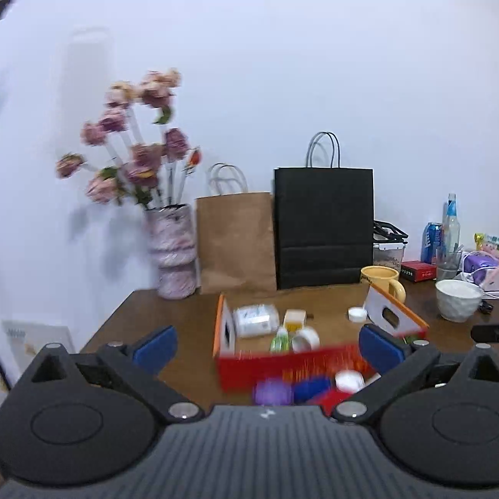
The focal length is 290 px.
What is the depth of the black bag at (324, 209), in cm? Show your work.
Real size: about 26.6 cm
Endpoints: (272, 213), (373, 206)
Size in the image = sqrt((373 - 272)^2 + (213 - 206)^2) = 101 px
Distance from the camera = focal length * real size / size in the image = 290 * 26.6 / 101 = 76.4 cm
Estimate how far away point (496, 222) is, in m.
0.874
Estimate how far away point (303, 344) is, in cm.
45.4
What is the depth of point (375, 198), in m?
0.825
